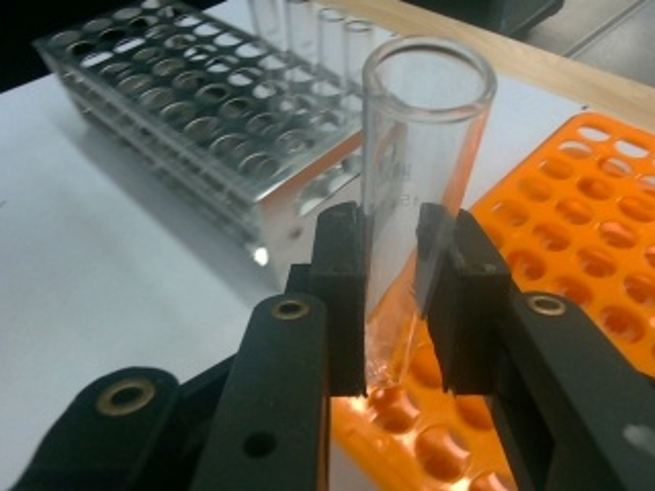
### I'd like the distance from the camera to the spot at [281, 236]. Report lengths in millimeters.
approximately 226 mm

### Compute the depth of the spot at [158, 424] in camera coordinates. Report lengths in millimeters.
approximately 57 mm

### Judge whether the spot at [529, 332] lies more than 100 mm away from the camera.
no

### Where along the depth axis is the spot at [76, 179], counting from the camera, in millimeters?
approximately 336 mm

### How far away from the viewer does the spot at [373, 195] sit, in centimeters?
approximately 7.6 cm

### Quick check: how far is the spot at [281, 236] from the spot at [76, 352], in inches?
approximately 5.0 in

